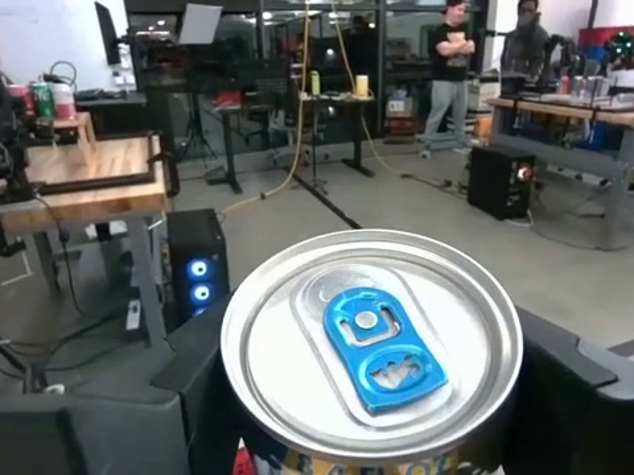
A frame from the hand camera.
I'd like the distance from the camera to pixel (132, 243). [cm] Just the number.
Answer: 133.8
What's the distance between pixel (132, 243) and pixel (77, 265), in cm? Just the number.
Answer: 138.3
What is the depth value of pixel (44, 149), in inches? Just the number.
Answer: 72.1
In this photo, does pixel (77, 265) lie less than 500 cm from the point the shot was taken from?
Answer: yes
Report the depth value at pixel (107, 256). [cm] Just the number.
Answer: 243.7
